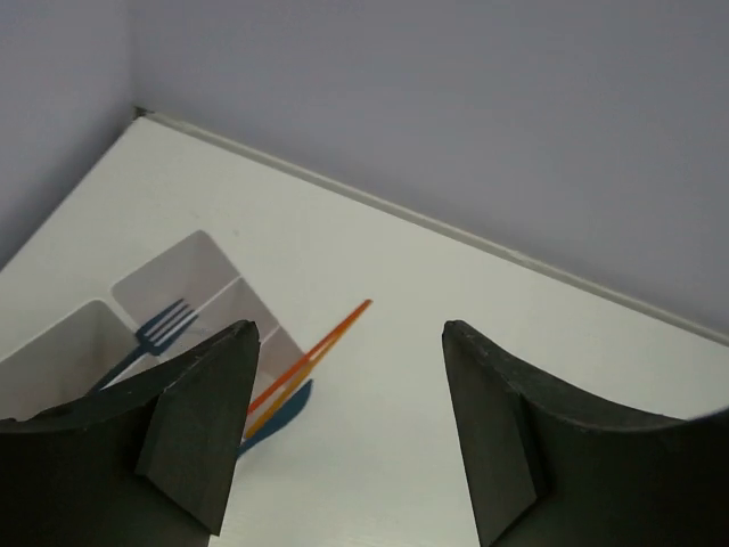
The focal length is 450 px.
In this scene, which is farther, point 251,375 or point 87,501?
point 251,375

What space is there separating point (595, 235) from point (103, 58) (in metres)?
0.72

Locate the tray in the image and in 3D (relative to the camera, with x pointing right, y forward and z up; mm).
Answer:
(194, 256), at (-147, 376, 19)

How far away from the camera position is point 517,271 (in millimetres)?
702

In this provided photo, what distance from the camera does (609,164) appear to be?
599 mm

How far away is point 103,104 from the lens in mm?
547

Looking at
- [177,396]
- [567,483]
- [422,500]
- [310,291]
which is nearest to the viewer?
[567,483]

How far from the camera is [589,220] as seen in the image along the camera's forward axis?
67.6 cm

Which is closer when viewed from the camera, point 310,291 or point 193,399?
point 193,399

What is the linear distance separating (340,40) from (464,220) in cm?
32.7

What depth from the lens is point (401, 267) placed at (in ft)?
2.01

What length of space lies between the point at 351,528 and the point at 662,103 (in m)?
0.58

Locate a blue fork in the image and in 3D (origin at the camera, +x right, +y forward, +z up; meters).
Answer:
(158, 331), at (-0.140, 0.298, -0.034)

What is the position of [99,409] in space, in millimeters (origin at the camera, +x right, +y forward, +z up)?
(-46, 76, -22)

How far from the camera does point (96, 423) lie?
66 millimetres

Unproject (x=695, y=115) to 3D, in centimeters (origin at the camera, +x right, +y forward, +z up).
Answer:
(39.4, 53.1, 19.8)

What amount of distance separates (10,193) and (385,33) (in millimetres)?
429

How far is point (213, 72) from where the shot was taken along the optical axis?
0.58m

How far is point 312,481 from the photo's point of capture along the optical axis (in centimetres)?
40.7
